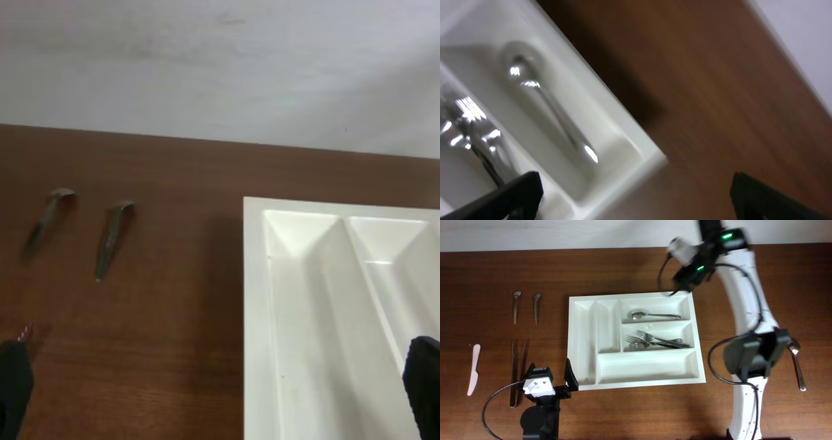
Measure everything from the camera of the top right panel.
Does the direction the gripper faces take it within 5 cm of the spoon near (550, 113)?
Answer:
No.
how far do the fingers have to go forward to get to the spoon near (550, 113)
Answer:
16.7 cm.
